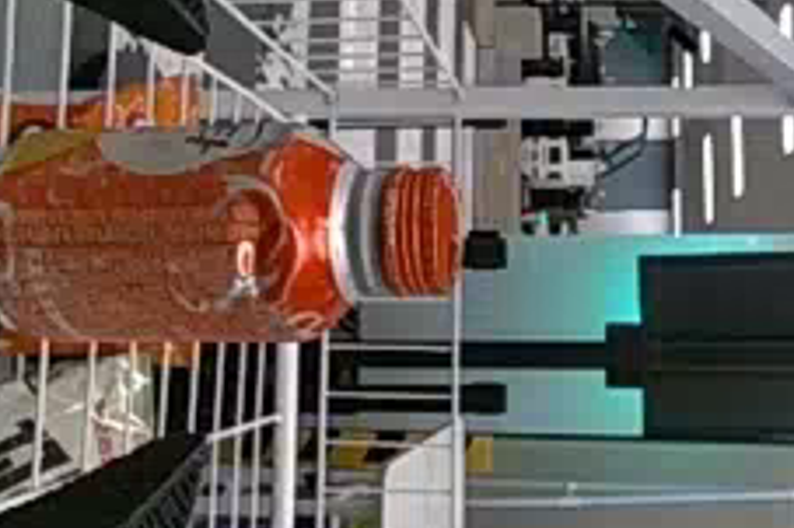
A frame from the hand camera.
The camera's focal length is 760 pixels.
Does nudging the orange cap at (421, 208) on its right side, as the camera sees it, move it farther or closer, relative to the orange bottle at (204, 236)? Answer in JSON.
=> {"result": "closer"}
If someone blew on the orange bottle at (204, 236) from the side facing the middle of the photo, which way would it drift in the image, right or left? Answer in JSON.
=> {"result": "left"}
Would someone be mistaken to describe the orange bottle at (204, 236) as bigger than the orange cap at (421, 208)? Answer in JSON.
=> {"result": "no"}
